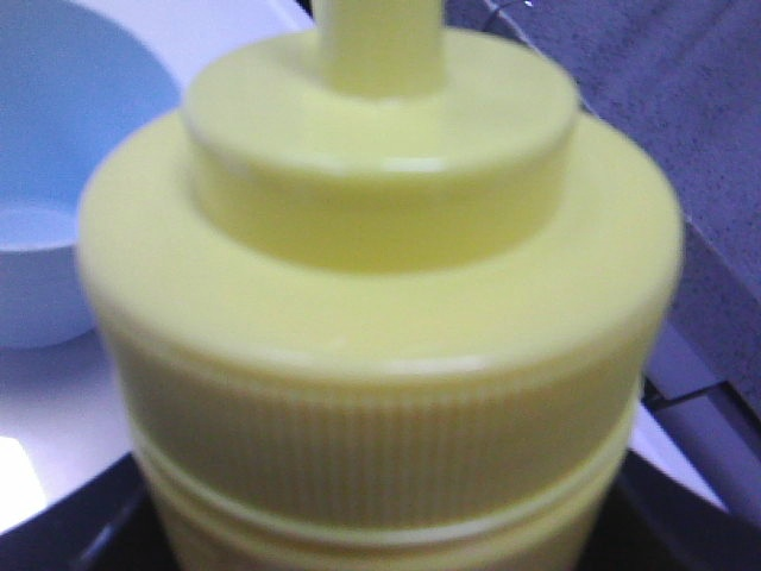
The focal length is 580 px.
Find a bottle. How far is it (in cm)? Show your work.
Pixel: (382, 273)
Edge pixels: (87, 285), (673, 285)
Apparent size = 673 - 87 = 586 px
Real size ~ 6.6 cm
Distance from the camera = focal length * real size / apparent size = 580 * 6.6 / 586 = 6.5 cm
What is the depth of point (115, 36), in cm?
15.0
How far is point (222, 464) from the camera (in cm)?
6.2
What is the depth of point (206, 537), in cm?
7.0
